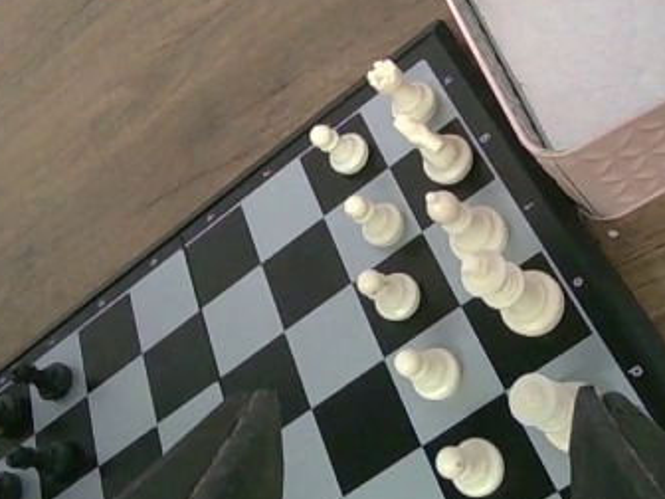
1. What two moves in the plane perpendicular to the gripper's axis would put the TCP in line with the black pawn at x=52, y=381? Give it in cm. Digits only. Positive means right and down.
-15.3, 14.5
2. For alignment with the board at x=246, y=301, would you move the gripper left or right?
left
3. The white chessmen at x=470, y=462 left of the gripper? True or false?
false
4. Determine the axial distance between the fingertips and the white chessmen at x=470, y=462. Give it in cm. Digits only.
8.6
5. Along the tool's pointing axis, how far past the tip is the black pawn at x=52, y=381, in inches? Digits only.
7.0
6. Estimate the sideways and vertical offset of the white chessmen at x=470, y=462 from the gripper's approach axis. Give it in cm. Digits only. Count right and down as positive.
1.3, 9.3
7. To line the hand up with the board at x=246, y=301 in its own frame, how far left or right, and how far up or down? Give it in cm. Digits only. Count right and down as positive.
-6.7, 10.1
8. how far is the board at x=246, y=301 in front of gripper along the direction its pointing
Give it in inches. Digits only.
6.8
